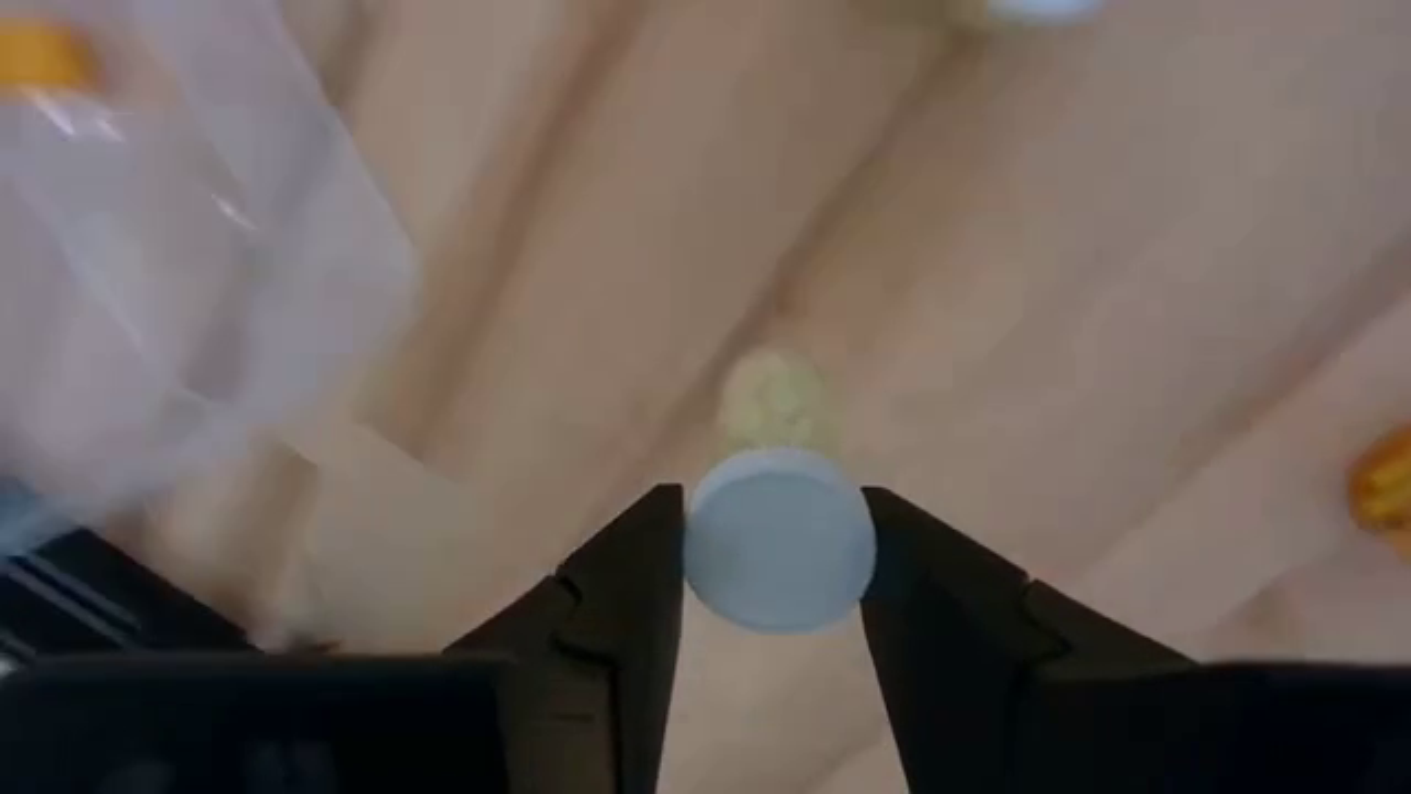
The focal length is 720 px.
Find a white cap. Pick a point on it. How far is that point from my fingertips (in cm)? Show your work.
Where the fingertips would meet: at (777, 529), depth ≈ 11.0 cm
White cap: at (781, 537), depth ≈ 9.7 cm
Ahead = object depth − fingertip depth = 9.7 − 11.0 = -1.3 cm
Right of the fingertips ≈ -0.1 cm
Down from the fingertips ≈ -0.1 cm
Distance = √(ahead² + right² + down²) = √((-1.3)² + (-0.1)² + (-0.1)²) = 1.3 cm
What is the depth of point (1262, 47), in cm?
18.0
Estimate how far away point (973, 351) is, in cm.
22.1
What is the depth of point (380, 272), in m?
0.242
